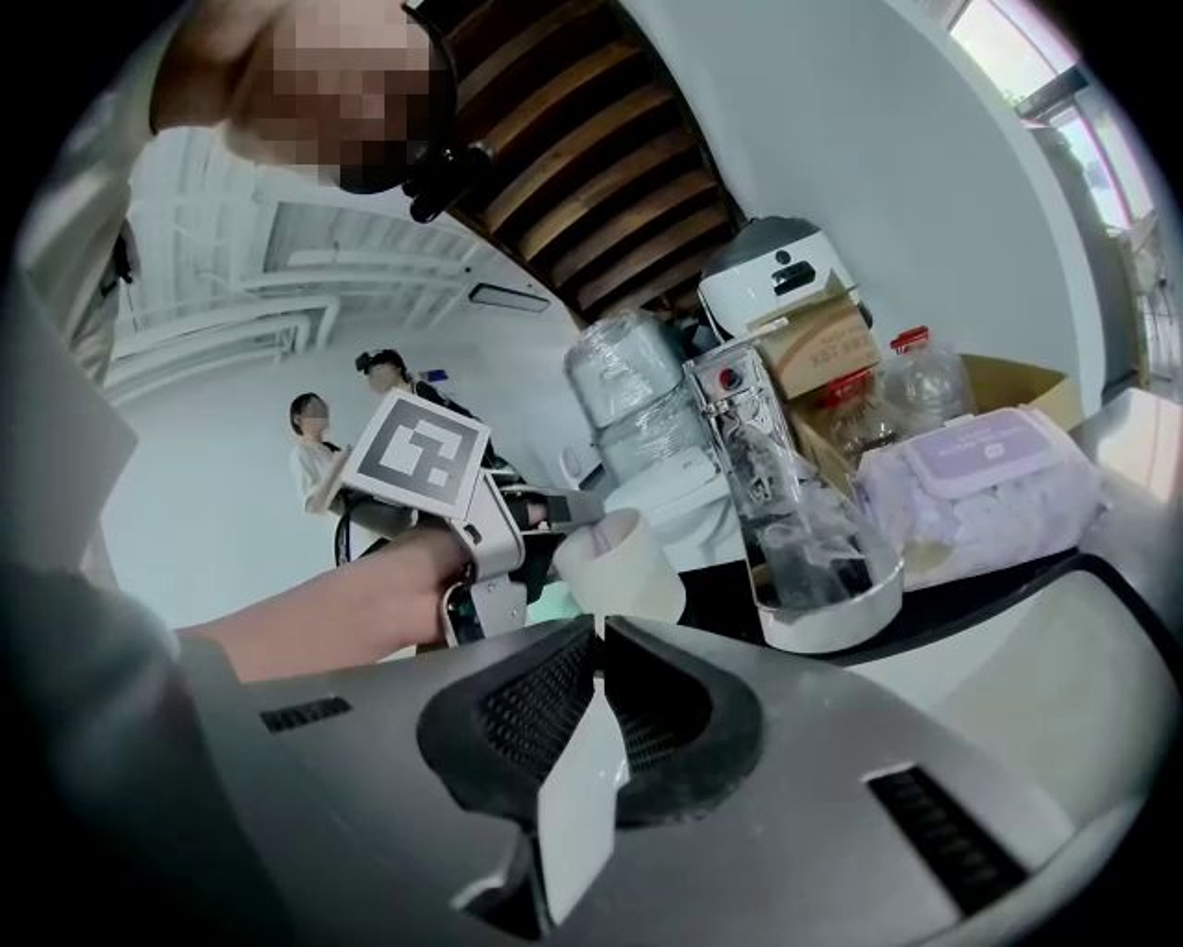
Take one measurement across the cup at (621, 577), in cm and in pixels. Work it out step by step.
Physical size ≈ 8.1 cm
Edge pixels: (576, 603), (664, 554)
Apparent size = √((664 - 576)² + (603 - 554)²) = 101 px
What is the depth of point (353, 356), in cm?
168.2
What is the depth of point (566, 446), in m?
3.60
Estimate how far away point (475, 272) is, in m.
2.25
